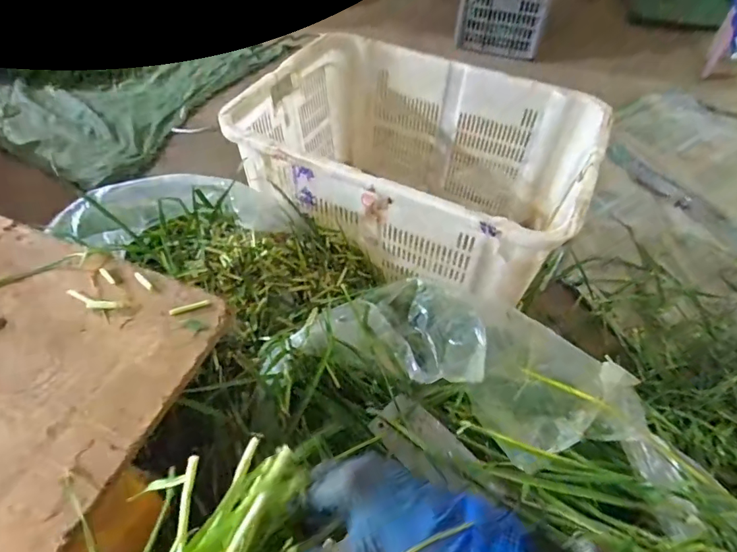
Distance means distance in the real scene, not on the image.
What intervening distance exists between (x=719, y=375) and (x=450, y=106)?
2.639ft

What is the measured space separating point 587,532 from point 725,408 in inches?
21.70

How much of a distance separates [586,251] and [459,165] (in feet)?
1.24

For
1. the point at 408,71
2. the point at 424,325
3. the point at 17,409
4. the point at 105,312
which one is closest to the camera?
the point at 17,409

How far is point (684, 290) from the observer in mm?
1087

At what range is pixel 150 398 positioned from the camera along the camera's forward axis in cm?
43.7

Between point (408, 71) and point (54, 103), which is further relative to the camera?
point (54, 103)

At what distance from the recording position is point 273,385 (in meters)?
0.57

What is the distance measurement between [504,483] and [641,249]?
841mm

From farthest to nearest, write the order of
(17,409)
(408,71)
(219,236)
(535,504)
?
(408,71) → (219,236) → (535,504) → (17,409)

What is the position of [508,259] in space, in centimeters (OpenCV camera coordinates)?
(22.8, -2.7, 74.4)

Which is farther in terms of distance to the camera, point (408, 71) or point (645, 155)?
point (645, 155)

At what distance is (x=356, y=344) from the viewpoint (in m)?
0.64

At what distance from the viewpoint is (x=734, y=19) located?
1346 millimetres

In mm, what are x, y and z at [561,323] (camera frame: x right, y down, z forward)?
(445, 108, 1051)

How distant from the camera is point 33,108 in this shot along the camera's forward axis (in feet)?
4.58

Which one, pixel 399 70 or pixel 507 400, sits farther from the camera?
pixel 399 70

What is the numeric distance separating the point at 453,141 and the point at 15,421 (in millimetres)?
990

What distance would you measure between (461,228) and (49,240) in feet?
1.88

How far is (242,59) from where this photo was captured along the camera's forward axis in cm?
162.1

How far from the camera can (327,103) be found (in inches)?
45.88

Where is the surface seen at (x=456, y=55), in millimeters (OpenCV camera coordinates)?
(337, -845, 1749)

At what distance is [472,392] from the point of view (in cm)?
59.1
